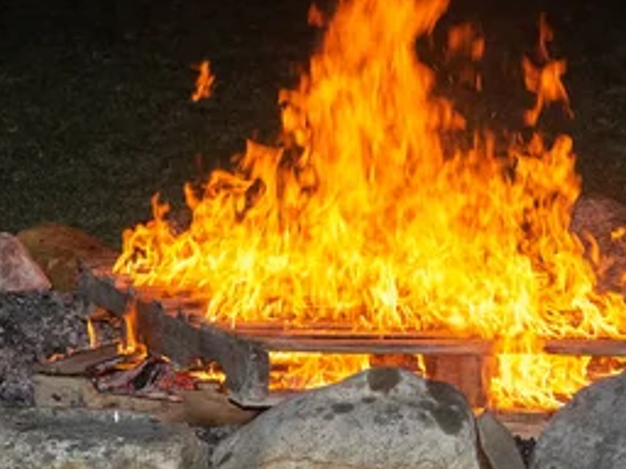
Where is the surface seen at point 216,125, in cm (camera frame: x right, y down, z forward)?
(-48, -54, 1199)

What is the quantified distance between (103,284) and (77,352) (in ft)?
0.82

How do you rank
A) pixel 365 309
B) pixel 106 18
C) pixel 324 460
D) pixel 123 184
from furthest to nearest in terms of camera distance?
pixel 106 18 → pixel 123 184 → pixel 365 309 → pixel 324 460

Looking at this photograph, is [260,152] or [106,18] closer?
[260,152]

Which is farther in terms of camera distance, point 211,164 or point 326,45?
point 211,164

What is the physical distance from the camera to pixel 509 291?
6.88 m

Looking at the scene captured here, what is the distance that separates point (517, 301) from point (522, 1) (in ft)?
32.5

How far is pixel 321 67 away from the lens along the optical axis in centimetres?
732

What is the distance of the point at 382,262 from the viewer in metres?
6.97

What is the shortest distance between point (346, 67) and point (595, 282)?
3.27 ft

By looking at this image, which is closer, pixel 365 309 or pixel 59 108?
pixel 365 309

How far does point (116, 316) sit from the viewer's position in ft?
23.6

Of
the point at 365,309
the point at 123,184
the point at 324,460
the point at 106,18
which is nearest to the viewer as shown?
the point at 324,460

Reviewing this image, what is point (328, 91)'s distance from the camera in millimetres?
7277

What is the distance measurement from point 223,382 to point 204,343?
160 mm

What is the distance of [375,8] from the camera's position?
731cm

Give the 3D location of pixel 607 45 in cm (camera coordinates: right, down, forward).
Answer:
(178, -115, 1464)

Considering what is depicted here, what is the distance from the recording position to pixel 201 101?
12522 millimetres

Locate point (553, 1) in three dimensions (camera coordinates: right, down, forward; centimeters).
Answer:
(164, -159, 1644)

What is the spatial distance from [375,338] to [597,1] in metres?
10.3

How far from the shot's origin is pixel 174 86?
13035 millimetres

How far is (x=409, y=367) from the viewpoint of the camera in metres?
6.63

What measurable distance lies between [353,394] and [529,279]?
117cm
